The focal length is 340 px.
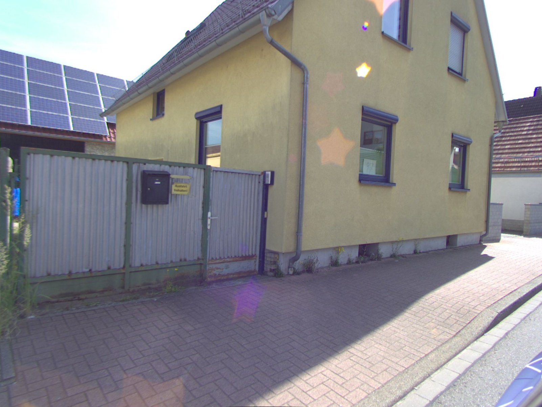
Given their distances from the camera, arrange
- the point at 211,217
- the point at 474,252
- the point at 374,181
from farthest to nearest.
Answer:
the point at 474,252
the point at 374,181
the point at 211,217

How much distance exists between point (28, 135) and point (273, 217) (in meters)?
15.1

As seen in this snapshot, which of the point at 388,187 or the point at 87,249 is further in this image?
the point at 388,187

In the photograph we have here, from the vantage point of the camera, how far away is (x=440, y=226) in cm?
834

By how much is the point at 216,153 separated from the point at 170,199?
139 cm

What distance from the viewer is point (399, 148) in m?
7.06

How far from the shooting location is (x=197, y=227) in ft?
15.5

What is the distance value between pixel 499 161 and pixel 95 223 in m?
18.3

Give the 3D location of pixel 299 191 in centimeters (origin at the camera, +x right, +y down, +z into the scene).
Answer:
(46, -18, 538)

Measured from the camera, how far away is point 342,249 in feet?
22.1

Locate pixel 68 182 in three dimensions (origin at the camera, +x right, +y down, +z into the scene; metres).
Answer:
(-2.21, -0.22, 3.63)

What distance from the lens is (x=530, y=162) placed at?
15350 mm

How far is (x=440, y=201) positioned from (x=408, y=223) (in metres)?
1.55

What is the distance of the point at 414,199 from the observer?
754 centimetres

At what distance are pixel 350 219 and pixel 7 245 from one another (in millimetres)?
4996

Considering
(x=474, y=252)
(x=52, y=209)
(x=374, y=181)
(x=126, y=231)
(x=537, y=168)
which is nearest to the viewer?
(x=52, y=209)

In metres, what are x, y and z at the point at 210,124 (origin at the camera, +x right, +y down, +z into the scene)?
(-1.02, -1.28, 5.66)

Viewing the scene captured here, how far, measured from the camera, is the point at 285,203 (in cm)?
518

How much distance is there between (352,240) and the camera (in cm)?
621

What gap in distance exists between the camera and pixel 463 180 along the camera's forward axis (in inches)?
356

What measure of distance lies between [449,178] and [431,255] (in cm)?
219

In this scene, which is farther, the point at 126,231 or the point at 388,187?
the point at 388,187

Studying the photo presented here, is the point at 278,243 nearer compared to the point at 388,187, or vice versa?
the point at 278,243
